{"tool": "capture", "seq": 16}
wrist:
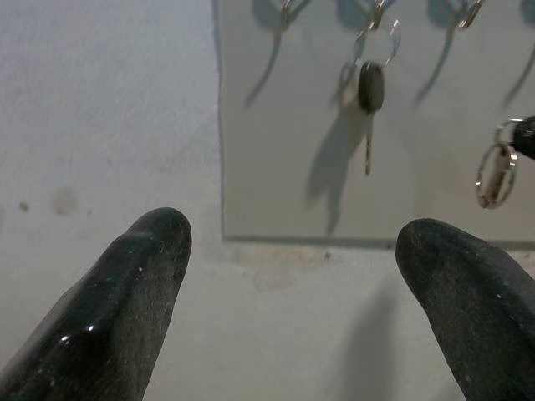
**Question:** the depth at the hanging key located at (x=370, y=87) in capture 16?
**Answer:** Close to 23.3 centimeters.

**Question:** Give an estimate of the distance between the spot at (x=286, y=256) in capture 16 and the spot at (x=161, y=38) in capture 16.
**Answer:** 20.8 centimeters

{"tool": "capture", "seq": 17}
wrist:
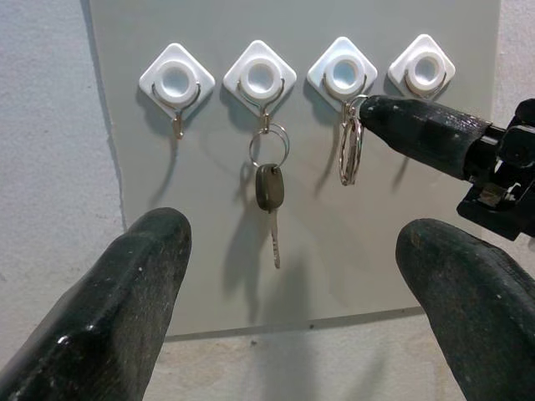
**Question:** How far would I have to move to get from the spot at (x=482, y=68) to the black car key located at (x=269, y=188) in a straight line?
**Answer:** Somewhere around 19.7 centimeters.

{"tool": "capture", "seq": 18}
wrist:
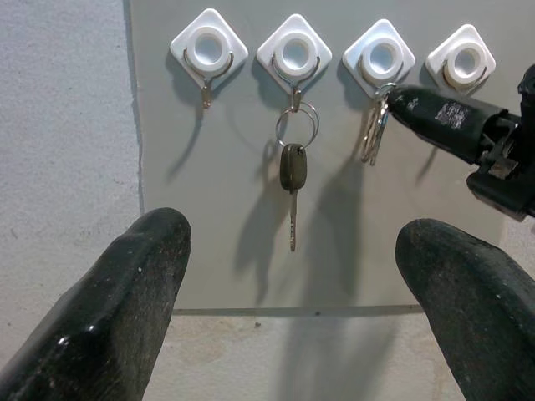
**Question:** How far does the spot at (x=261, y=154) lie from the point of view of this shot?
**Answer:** Close to 25.7 centimeters.

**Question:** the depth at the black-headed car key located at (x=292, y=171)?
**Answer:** Around 23.7 centimeters.

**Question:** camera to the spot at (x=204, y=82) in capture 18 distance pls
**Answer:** The spot at (x=204, y=82) in capture 18 sits about 23.7 centimeters away.

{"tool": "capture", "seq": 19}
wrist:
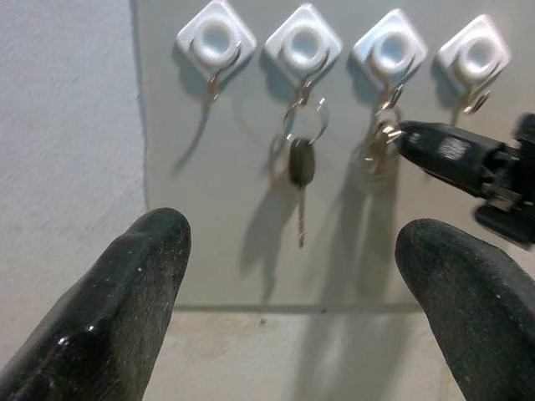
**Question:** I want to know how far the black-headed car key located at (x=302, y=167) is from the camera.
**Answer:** Maybe 23.2 centimeters.

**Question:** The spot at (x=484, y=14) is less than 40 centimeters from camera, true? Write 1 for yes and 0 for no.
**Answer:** 1

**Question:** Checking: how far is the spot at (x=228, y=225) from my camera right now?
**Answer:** About 26.7 centimeters.

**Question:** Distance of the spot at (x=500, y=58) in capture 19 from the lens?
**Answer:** Depth: 24.0 centimeters.

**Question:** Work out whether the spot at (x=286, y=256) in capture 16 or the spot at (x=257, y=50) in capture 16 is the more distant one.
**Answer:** Looks like the spot at (x=286, y=256) in capture 16.

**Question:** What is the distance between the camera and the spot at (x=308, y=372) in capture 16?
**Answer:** 34.8 centimeters.

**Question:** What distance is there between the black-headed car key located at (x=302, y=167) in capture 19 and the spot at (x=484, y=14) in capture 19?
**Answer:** My estimate is 17.0 centimeters.

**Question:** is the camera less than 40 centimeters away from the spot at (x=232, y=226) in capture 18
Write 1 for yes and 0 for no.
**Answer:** 1

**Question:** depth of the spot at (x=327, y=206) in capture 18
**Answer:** It's roughly 27.2 centimeters from the lens.

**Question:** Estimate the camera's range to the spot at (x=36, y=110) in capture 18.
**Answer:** Estimated at 24.0 centimeters.

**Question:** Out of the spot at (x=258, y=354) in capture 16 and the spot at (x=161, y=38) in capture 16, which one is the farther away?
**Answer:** The spot at (x=258, y=354) in capture 16, I'd say.

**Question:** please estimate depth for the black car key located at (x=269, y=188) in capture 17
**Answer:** It's 24.3 centimeters away.

